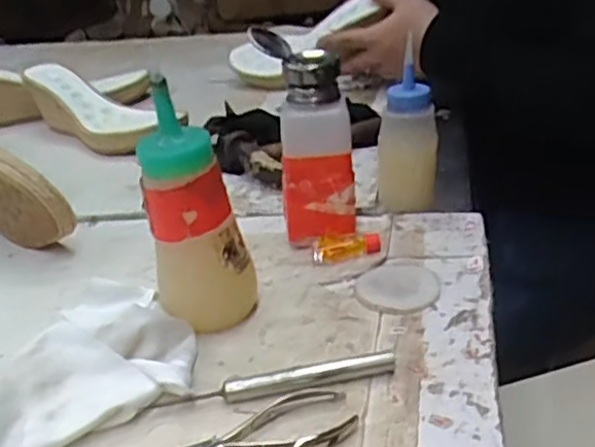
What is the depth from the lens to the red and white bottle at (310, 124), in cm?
52.5
